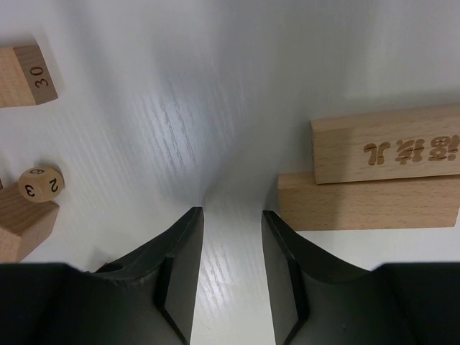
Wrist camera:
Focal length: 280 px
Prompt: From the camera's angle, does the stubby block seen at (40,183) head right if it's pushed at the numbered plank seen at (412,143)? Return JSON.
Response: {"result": "yes"}

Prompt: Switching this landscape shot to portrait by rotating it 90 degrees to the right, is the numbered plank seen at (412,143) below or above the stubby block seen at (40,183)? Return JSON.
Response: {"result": "below"}

